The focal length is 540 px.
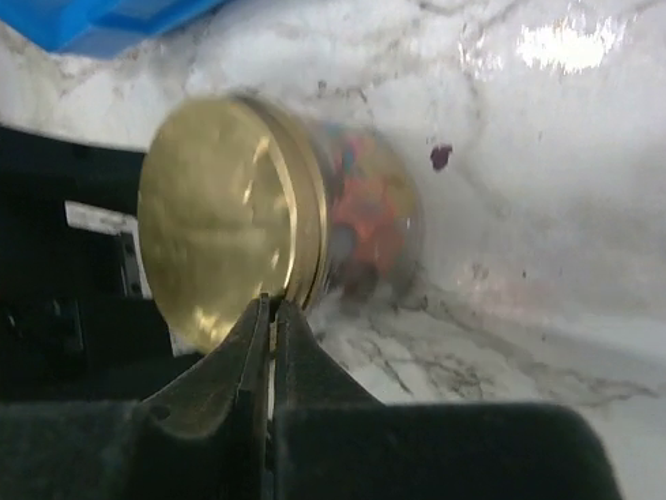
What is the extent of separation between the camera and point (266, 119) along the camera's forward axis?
15.3cm

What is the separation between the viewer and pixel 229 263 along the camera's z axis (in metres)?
0.164

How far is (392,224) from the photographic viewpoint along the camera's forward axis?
7.35 inches

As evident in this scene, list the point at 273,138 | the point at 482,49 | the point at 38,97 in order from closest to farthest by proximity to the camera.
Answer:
1. the point at 273,138
2. the point at 482,49
3. the point at 38,97

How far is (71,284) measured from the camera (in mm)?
208

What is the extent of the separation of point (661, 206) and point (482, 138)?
56 millimetres

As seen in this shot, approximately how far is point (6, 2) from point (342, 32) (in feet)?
0.481

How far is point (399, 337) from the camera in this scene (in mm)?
212

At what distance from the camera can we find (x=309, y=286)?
0.497 feet

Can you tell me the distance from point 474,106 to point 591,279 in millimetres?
66

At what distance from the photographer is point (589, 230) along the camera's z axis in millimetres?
165

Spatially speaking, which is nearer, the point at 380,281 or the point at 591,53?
the point at 591,53

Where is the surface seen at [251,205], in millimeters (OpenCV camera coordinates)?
(-24, -13, 155)

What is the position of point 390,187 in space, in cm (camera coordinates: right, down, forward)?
(2.0, -2.2, 18.7)

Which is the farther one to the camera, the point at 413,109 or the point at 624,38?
the point at 413,109

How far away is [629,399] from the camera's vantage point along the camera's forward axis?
0.165 m

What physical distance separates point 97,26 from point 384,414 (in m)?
0.238

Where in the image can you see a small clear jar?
(375, 205)
